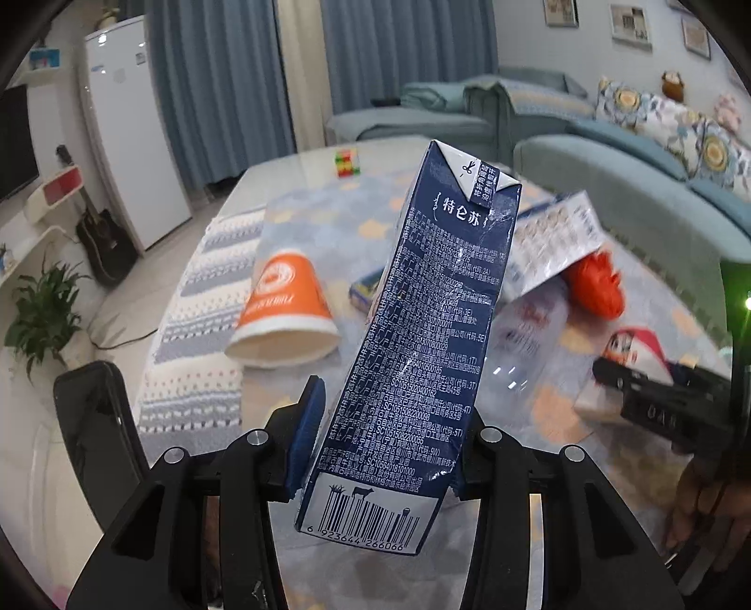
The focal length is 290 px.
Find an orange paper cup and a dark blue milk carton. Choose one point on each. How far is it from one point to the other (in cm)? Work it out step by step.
Orange paper cup: pixel (287, 305), depth ≈ 23.2 cm
Dark blue milk carton: pixel (423, 338), depth ≈ 8.5 cm
Gap in the image plane ≈ 8.9 cm
Depth gap = 23.2 - 8.5 = 14.7 cm
Distance = √(gap in the image plane² + depth gap²) = √(8.9² + 14.7²) = 17.2 cm
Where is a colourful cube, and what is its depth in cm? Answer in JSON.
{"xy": [346, 163], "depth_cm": 64.0}
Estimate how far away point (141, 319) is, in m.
0.986
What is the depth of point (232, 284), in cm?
35.4
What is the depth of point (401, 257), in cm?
8.8
